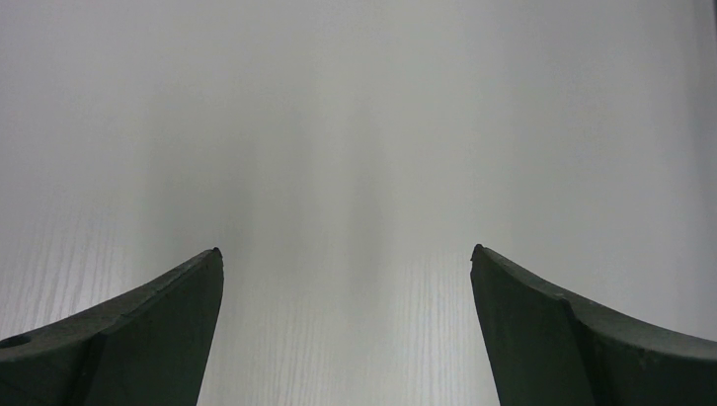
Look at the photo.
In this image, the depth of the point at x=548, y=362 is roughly 0.09 meters.
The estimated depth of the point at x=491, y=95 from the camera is 0.38 meters.
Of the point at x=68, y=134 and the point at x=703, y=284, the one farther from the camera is the point at x=703, y=284.
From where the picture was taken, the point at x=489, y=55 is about 0.39 meters away.
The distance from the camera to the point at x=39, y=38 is 0.24 meters.
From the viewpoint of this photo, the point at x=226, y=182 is 0.27 meters away.
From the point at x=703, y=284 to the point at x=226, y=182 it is 0.51 meters.
